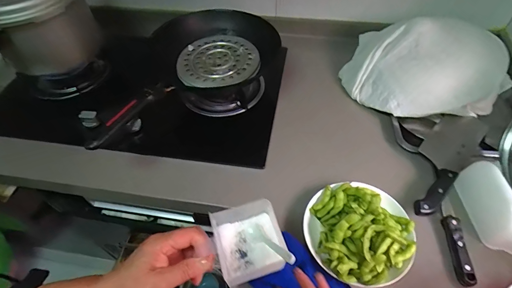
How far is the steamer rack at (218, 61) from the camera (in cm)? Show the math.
Endpoints: (176, 66), (259, 55)
Actual size ≈ 19.9 cm
Size in the image = √((259 - 176)² + (66 - 55)²) = 84 px
Focal length ≈ 300 px
Depth = focal length · actual size / size in the image = 300 · 19.9 / 84 = 71.1 cm
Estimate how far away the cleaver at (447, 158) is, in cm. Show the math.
Endpoints: (488, 126), (414, 212)
Actual size ≈ 21.7 cm
Size in the image = √((488 - 414)² + (212 - 126)²) = 113 px
Depth = focal length · actual size / size in the image = 300 · 21.7 / 113 = 57.6 cm
